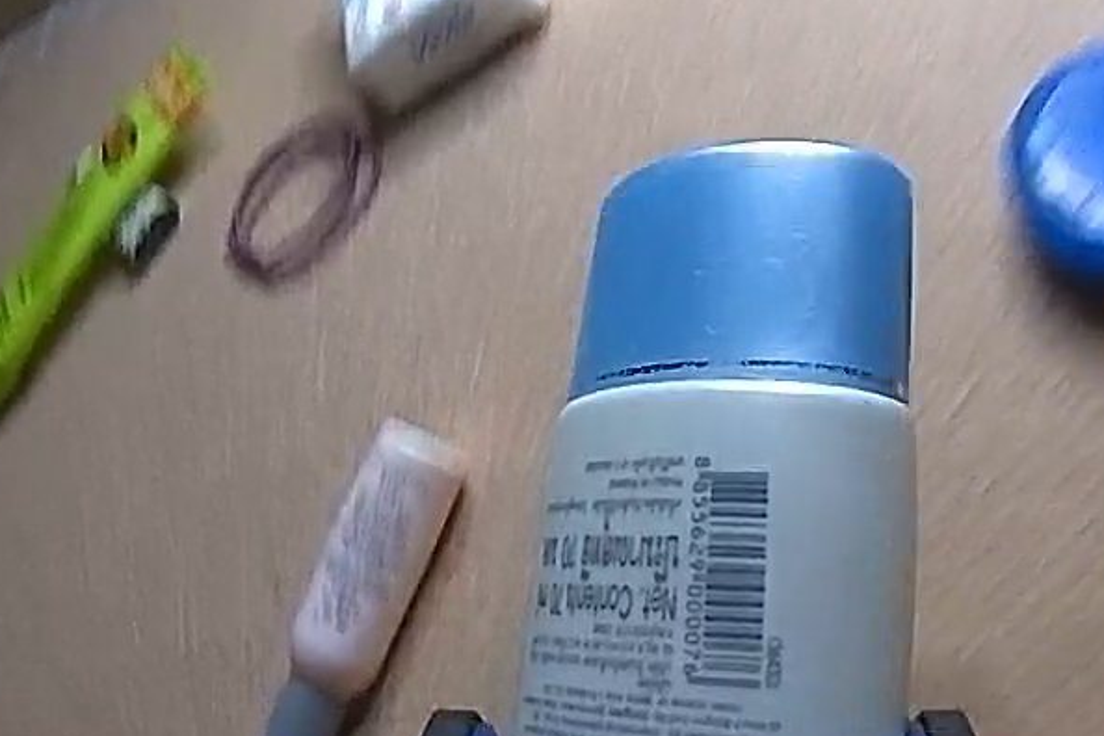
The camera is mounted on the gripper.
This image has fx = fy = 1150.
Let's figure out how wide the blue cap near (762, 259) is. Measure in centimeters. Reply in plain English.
From the image, the width of the blue cap near (762, 259) is estimated at 3.7 cm.
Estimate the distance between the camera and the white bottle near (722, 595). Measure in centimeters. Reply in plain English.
The white bottle near (722, 595) has a depth from the camera of 11.3 cm.
